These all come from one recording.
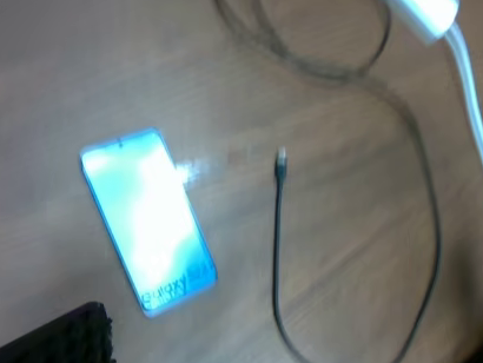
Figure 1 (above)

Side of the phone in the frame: left.
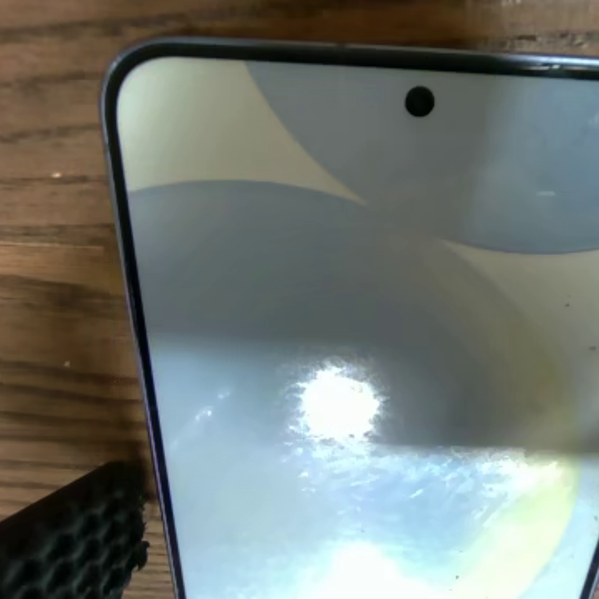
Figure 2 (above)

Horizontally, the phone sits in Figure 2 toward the right.
